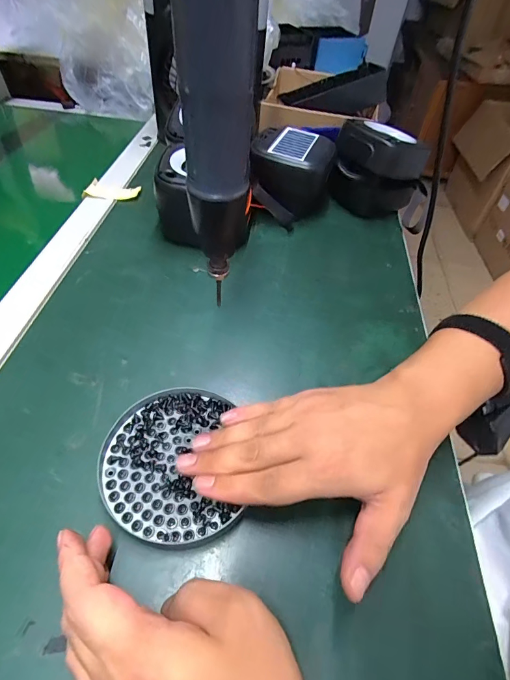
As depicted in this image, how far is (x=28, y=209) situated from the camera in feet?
3.187

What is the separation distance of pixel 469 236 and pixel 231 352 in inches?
91.91

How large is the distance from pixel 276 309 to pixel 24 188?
0.875m

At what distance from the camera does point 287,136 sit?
19.23 inches

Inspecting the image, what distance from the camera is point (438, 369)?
0.279m

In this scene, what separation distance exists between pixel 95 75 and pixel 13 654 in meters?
0.956

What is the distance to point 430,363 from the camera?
0.282 metres

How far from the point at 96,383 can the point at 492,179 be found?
5.603 feet

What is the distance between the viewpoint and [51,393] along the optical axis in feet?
1.024

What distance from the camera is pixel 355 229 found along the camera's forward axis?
520 millimetres

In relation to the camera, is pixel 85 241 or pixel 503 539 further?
pixel 85 241

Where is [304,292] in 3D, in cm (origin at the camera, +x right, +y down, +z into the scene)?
(5.7, -5.4, 42.6)

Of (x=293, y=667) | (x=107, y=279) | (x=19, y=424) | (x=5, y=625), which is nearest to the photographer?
(x=293, y=667)

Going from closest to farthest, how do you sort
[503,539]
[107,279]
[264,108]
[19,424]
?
1. [503,539]
2. [19,424]
3. [107,279]
4. [264,108]

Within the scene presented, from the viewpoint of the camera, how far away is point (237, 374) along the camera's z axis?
345mm

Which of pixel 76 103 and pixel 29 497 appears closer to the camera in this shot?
pixel 29 497

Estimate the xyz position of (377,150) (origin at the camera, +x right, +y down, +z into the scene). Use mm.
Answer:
(153, -237, 465)

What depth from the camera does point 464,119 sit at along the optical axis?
2185 millimetres

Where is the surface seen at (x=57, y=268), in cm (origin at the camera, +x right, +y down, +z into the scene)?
(-22.6, -8.2, 42.6)

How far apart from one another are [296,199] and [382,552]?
1.325ft

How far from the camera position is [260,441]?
10.13 inches

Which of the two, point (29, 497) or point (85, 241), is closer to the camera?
point (29, 497)

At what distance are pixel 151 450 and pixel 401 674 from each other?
0.691ft
